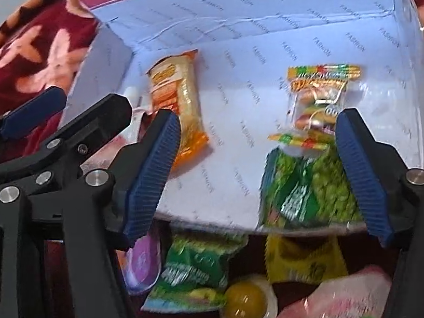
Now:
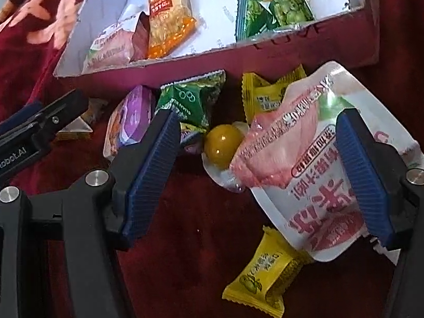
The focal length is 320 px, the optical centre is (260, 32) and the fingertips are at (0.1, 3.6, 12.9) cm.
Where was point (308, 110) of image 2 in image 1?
out of view
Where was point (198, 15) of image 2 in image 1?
[210, 124]
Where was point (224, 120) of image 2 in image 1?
[243, 271]
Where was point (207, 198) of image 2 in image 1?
out of view
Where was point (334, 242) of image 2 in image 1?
out of view
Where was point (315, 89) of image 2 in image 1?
[356, 305]
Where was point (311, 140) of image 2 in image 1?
out of view
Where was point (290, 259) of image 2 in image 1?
out of view
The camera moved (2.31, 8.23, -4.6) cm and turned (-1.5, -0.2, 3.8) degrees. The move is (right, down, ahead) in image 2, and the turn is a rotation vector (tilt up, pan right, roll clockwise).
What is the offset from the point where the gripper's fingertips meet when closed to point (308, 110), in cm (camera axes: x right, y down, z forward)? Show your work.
Same point in image 1: out of view, so can't triangulate
Estimated depth: about 13.3 cm
Right of the camera: about 2.1 cm
Down from the camera: about 3.4 cm
From the fingertips = (right, down, depth) - fingertips = (2.1, 3.4, 13.3) - (0.1, 3.6, 12.9) = (2.0, -0.2, 0.4) cm
Would the fingertips close on that exact spot? yes
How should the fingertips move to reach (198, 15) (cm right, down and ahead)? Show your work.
Same point in image 1: (210, 124)
Lens distortion: small
Corrected for the turn = (210, 124) rotated by (1.5, 0.2, -3.8) degrees = (217, 118)
Shift in y = 118 - 15 = 103 px
Pixels from centre = 118 - 32 = 86 px
Depth = (focal length * move down - pixels from centre * move ahead) / shift = (320 * 8.23 - 86 * (-4.6)) / 103 = (2633.6 - (-395.6)) / 103 = 3029.2 / 103 = 29.4 cm
Right of the camera = (x - centre x) * depth / focal length = (198 - 260) * 29.4 / 320 = -5.7 cm
Down from the camera = (y - centre y) * depth / focal length = (15 - 32) * 29.4 / 320 = -1.6 cm
From the fingertips = (right, down, depth) - fingertips = (-5.7, -1.6, 29.4) - (0.1, 3.6, 12.9) = (-5.8, -5.2, 16.5) cm
Would the fingertips close on that exact spot? no
